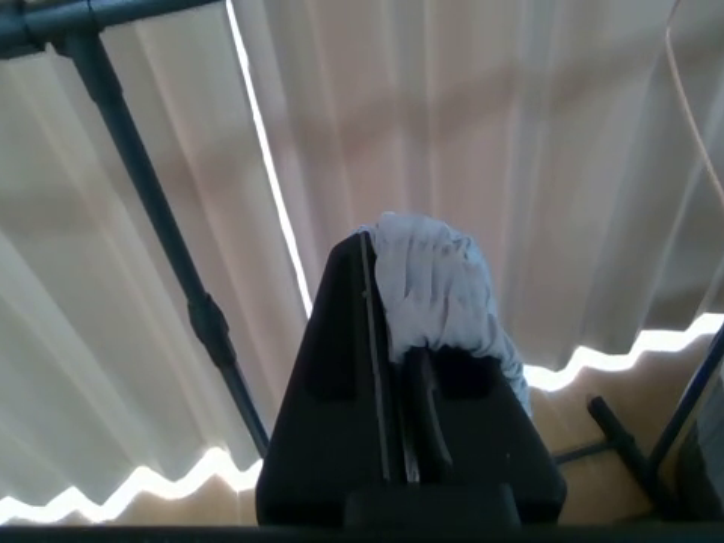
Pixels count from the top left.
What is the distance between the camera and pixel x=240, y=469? 45.6 in
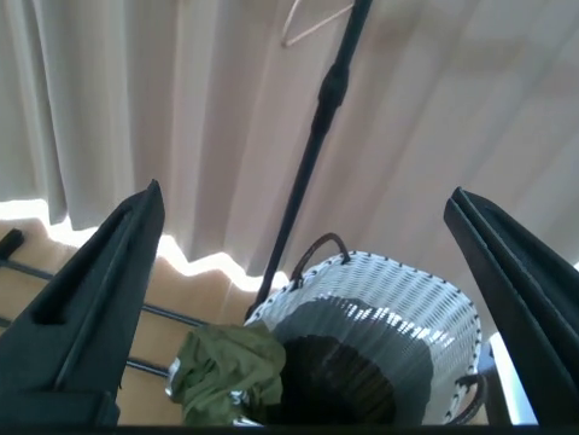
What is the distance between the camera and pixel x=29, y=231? 42.5 in
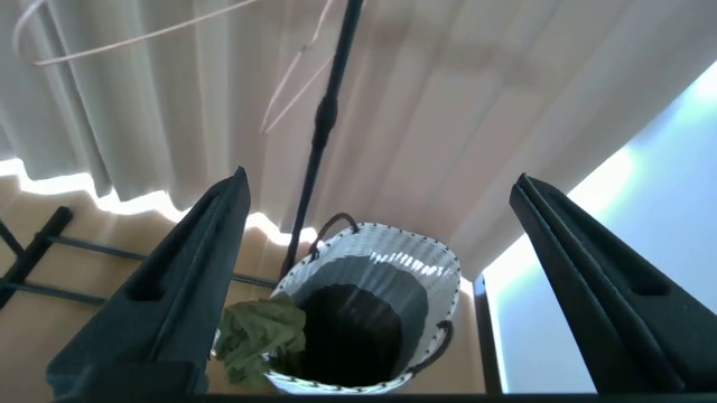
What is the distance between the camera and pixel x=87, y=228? 43.1 in
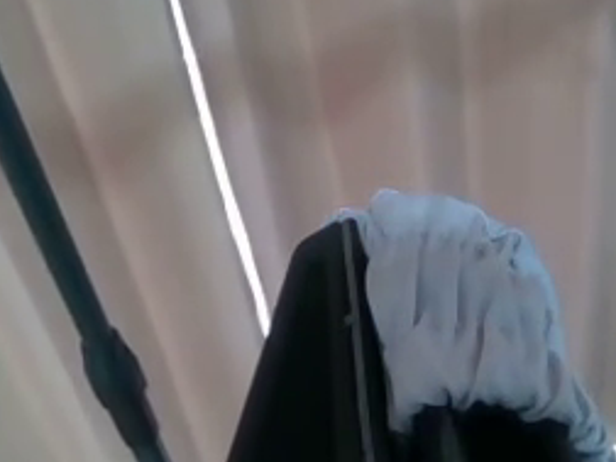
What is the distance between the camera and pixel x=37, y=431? 35.6 in
